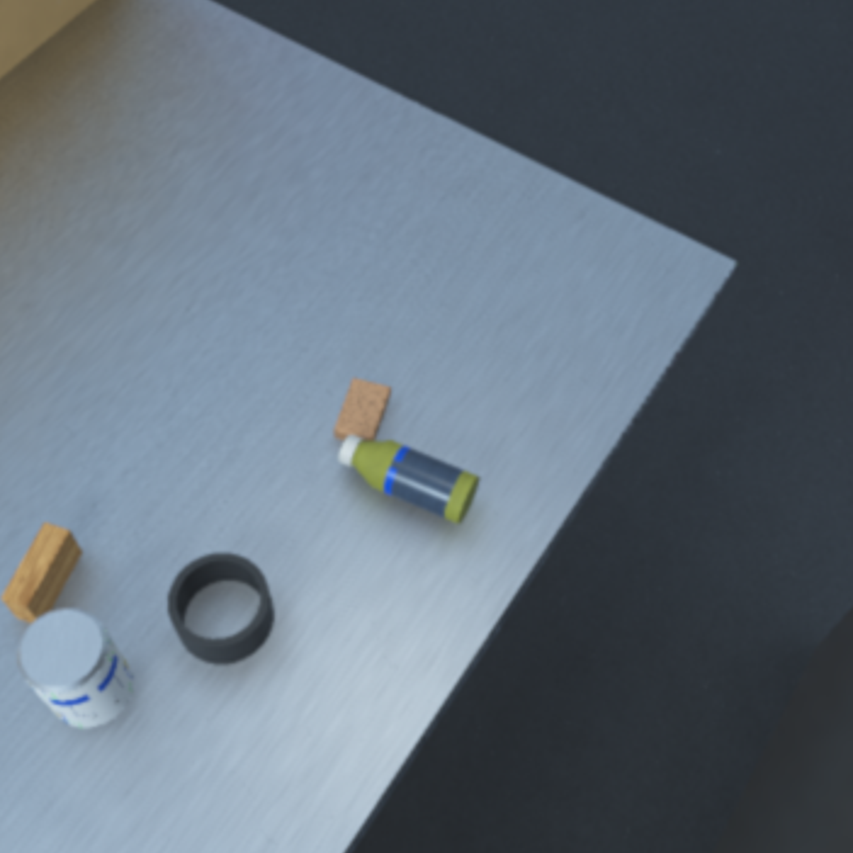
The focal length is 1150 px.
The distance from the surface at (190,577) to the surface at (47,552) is 13.2 cm.
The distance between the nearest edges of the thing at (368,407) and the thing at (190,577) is 17.2 cm.
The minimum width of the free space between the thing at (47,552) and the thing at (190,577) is 11.1 cm.
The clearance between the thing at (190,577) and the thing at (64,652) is 5.0 cm.
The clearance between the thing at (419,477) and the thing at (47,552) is 26.0 cm.
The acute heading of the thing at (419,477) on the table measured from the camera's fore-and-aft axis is 66°.
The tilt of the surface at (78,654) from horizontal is 0°.
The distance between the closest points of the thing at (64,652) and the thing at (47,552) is 4.4 cm.
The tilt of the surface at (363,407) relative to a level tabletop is 0°.
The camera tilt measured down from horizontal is 59°.
